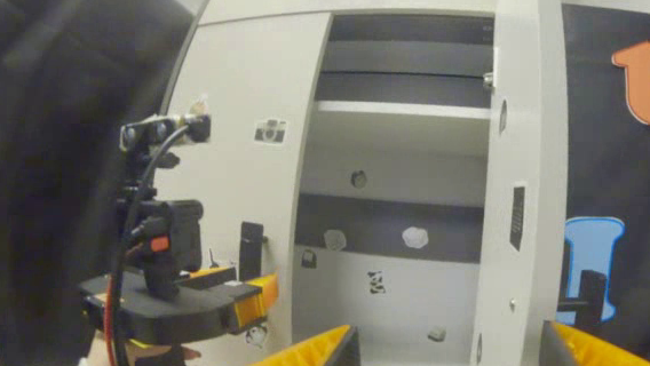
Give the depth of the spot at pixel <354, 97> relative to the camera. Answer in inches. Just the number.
29.4
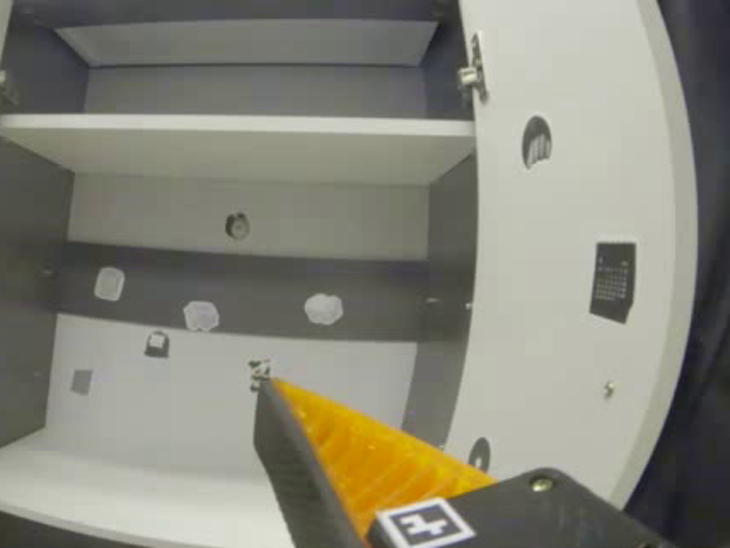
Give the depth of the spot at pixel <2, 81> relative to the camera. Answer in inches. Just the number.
15.9
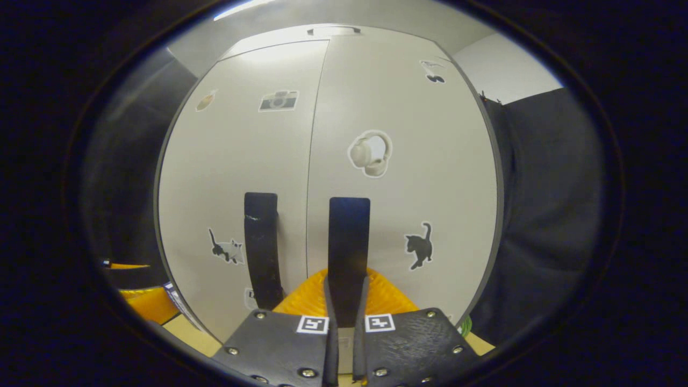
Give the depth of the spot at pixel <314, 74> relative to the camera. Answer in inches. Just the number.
6.7
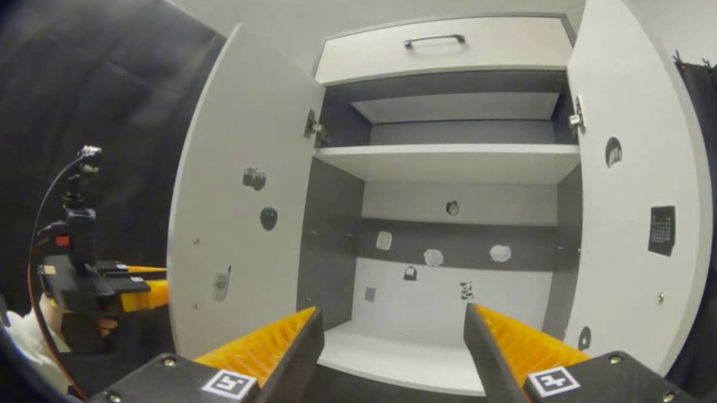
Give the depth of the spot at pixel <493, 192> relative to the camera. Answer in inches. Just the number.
24.6
